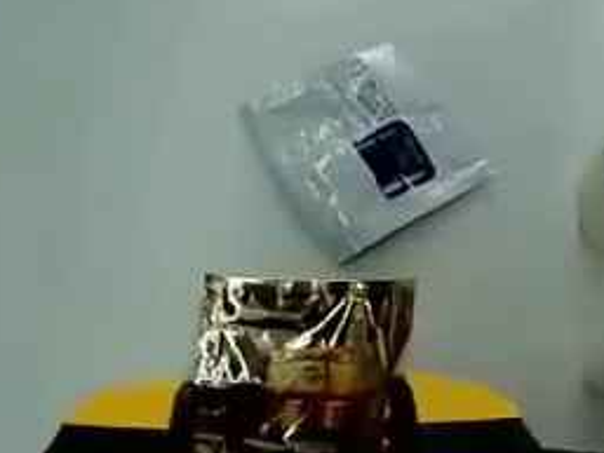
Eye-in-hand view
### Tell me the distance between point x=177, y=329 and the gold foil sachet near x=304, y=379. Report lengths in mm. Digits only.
38

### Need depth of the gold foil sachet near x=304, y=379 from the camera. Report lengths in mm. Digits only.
130

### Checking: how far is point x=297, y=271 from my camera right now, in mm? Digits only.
143

